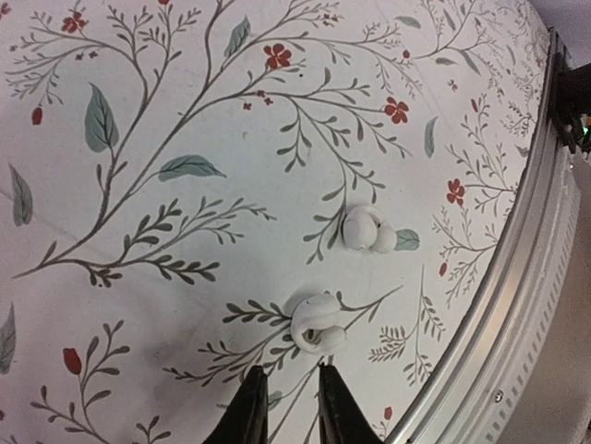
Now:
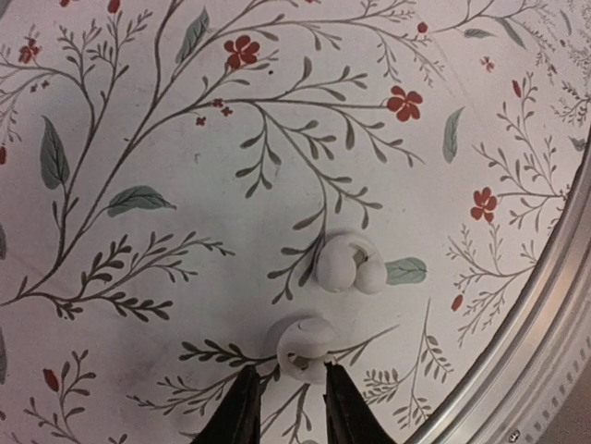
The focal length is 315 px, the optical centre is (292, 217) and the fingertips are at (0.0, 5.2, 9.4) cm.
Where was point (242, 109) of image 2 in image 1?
[280, 101]
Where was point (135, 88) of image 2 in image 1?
[187, 71]
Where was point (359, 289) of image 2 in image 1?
[376, 249]
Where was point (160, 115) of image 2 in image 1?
[211, 96]
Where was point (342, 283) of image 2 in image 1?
[367, 240]
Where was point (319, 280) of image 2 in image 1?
[347, 240]
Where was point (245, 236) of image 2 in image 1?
[285, 204]
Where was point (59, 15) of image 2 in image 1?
out of view
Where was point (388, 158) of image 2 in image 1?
[387, 150]
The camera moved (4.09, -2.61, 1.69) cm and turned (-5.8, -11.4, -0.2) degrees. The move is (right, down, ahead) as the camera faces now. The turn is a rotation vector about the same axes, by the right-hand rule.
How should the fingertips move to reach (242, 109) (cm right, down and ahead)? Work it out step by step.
Same point in image 1: (280, 101)
Lens distortion: small
Without the rotation = (280, 101) rotated by (5.8, 11.4, 0.2) degrees = (345, 61)
Shift in x = 345 − 242 = 103 px
Pixels from centre = 345 − 292 = 53 px
Depth = (focal length × move right − pixels from centre × move ahead) / shift = (315 × 4.09 − 53 × 1.69) / 103 = (1288.35 − 89.57) / 103 = 1198.78 / 103 = 11.6 cm
Right of the camera ≈ -2.0 cm
Down from the camera ≈ -4.2 cm
From the fingertips = (right, down, depth) − fingertips = (-2.0, -4.2, 11.6) − (0.0, 5.2, 9.4) = (-2.0, -9.4, 2.2) cm
Between the fingers? no
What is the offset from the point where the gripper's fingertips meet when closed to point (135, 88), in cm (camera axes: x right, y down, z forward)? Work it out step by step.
Same point in image 1: (187, 71)
Lens distortion: too large to triangulate
Depth by eye ≈ 10.7 cm
Right of the camera ≈ -6.2 cm
Down from the camera ≈ -5.1 cm
From the fingertips = (right, down, depth) − fingertips = (-6.2, -5.1, 10.7) − (0.0, 5.2, 9.4) = (-6.2, -10.3, 1.3) cm
Between the fingers? no
